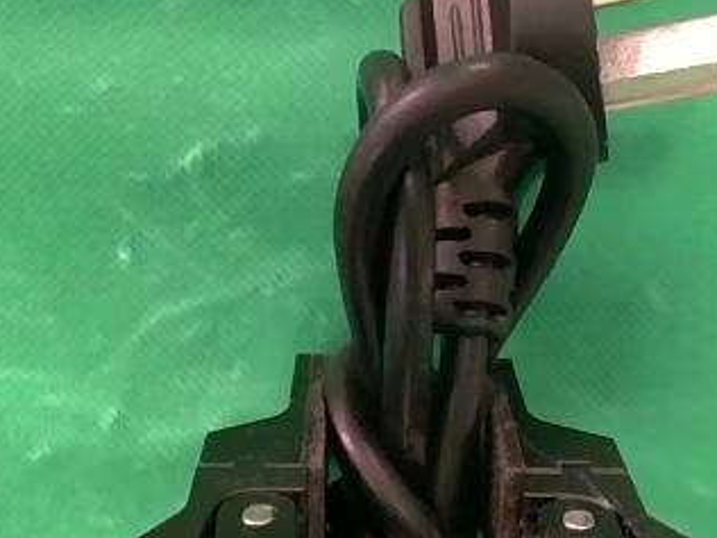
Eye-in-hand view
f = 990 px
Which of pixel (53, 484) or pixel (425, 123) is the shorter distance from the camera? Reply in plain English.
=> Looks like pixel (425, 123).
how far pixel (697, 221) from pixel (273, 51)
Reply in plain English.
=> ~0.080 meters
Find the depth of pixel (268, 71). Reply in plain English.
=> Depth: 0.173 meters.
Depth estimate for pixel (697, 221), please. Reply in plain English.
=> It's roughly 0.177 meters from the lens.
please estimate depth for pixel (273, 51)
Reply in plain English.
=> It's 0.173 meters away.
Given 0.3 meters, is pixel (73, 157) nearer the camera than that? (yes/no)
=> yes
